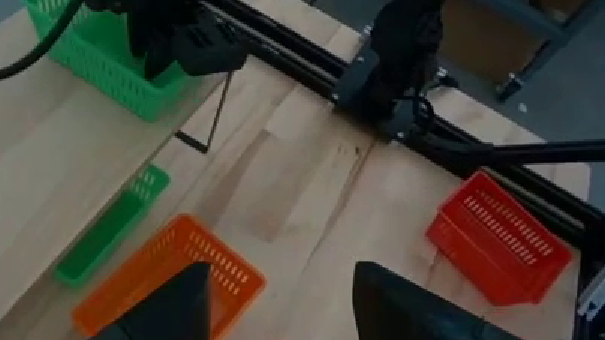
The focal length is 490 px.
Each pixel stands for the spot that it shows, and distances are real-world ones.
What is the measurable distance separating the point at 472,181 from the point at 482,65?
1.939 meters

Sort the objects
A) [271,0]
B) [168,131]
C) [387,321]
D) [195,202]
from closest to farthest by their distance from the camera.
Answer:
[387,321] → [168,131] → [195,202] → [271,0]

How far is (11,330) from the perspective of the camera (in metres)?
0.409

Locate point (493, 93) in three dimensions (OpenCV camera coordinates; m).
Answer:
(0.885, -0.354, 2.419)

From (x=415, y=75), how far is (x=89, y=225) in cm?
47.7

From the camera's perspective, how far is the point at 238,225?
563 millimetres

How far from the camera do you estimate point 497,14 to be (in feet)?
7.366

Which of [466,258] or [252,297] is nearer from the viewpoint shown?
[252,297]

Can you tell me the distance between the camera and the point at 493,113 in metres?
0.860

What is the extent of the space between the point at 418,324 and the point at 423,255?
58.0cm

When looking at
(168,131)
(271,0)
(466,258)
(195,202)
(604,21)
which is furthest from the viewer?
(604,21)

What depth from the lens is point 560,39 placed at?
216.6cm

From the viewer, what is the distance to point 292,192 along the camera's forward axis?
24.38 inches

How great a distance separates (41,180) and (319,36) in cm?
57.0

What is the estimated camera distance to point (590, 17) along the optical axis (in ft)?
6.940

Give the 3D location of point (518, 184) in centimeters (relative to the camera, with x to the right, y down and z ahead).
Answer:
(31.7, 2.4, 76.0)

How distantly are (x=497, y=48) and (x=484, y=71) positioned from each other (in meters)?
0.131

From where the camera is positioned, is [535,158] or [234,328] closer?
[234,328]

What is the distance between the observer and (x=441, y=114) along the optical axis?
0.810m

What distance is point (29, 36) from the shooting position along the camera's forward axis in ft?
1.395

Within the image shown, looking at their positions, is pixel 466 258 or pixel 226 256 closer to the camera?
pixel 226 256

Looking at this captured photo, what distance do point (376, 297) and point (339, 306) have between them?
18.76 inches

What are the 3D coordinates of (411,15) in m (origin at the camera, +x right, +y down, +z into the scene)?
(0.125, -0.180, 0.600)
